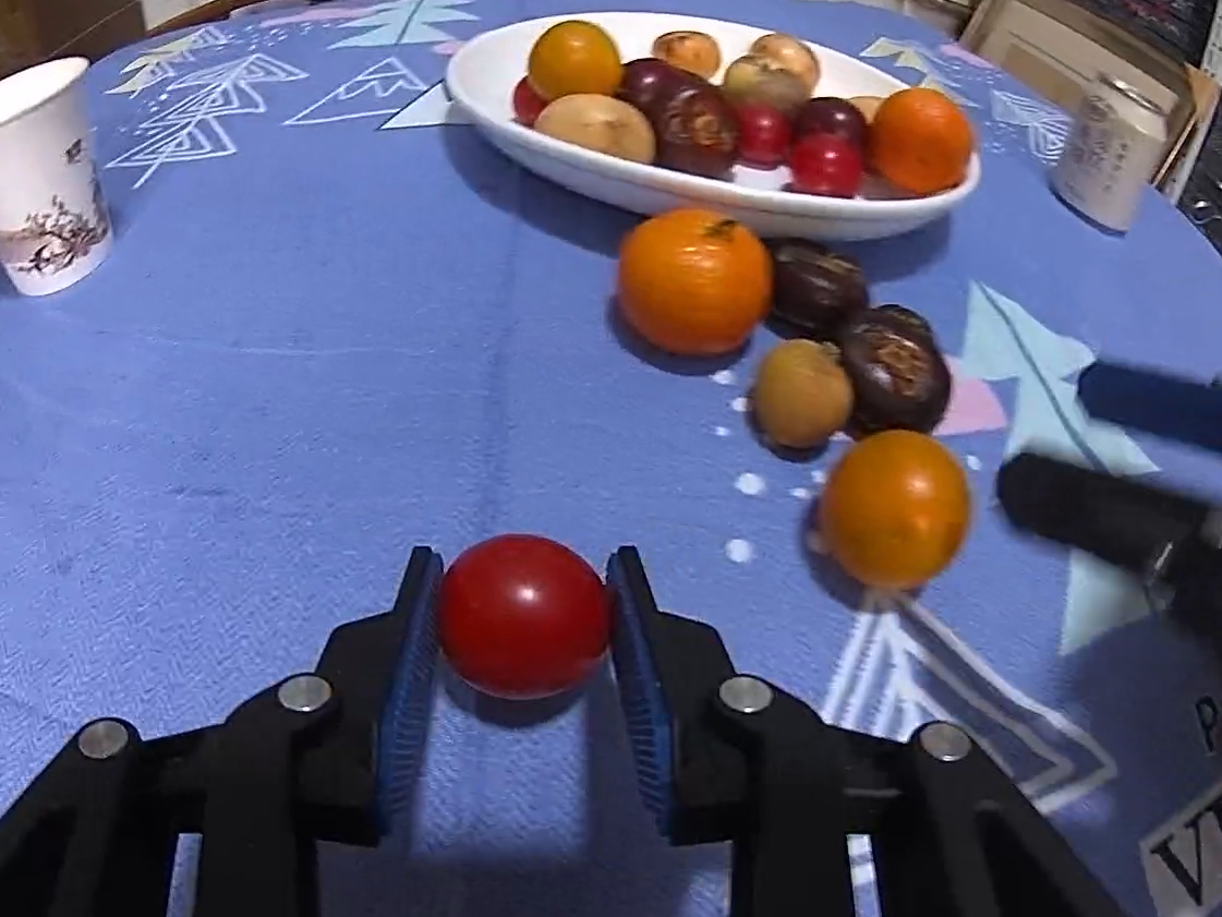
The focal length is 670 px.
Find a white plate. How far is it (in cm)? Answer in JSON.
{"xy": [486, 71], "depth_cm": 30.4}
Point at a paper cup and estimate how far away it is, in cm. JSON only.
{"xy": [14, 145], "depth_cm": 17.8}
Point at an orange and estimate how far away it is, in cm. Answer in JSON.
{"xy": [692, 273], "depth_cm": 17.6}
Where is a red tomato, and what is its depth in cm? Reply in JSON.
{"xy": [522, 607], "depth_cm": 10.0}
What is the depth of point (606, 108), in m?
0.223
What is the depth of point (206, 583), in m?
0.145
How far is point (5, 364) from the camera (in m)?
0.197
